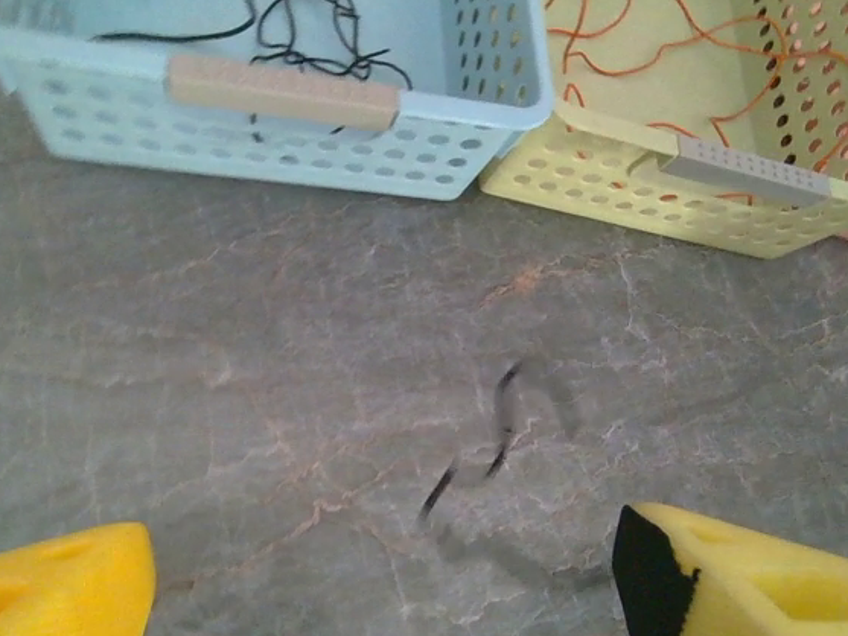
To drag the beige ribbed handle insert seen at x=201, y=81 away from the centre of the photo, which way should it be pulled, left or right?
Left
Suppose another picture is butted against this photo's left edge. Is the beige ribbed handle insert nearer that shared border than the opposite edge?
Yes
If the yellow basket seen at x=597, y=162 were dragged vertically to the bottom of the photo, would the bottom-right quarter contain it?
Yes
Suppose the arm on whichever side of the frame is closer handles the yellow basket seen at x=597, y=162. Is that the right-side arm?
Yes
